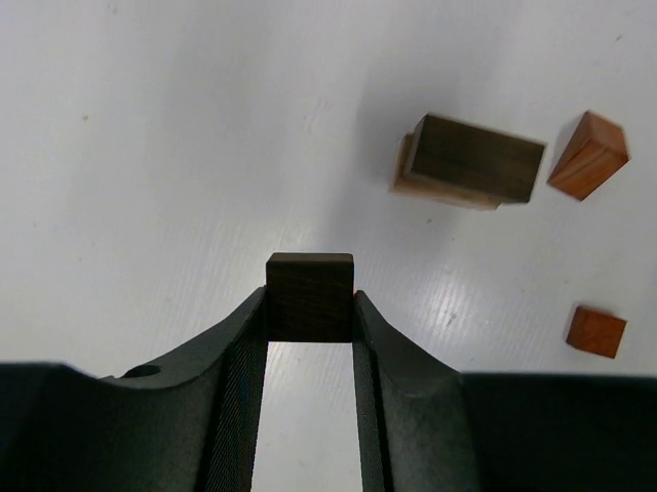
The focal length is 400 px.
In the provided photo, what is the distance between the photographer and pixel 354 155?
0.295m

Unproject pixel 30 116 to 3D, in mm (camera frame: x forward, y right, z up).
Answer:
(303, -226, 101)

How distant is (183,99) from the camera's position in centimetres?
29.7

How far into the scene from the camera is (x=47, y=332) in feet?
1.042

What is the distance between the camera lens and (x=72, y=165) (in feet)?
1.000

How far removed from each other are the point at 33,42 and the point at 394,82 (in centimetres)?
27.1

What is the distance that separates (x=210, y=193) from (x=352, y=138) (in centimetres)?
11.3

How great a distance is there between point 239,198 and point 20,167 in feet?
0.569

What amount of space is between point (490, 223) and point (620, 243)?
0.097 metres

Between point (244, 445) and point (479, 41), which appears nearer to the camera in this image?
point (244, 445)

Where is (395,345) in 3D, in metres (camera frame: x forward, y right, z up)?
(0.092, 0.016, -0.022)

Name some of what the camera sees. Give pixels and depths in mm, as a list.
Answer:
- dark block [309, 297]: 140 mm

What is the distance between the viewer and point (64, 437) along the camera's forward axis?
39mm

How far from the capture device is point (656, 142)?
0.937 feet

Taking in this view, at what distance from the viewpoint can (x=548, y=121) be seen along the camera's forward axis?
0.287 metres

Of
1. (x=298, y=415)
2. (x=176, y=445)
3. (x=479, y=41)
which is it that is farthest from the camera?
(x=298, y=415)

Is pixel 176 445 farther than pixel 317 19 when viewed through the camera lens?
No

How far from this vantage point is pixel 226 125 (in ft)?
0.975
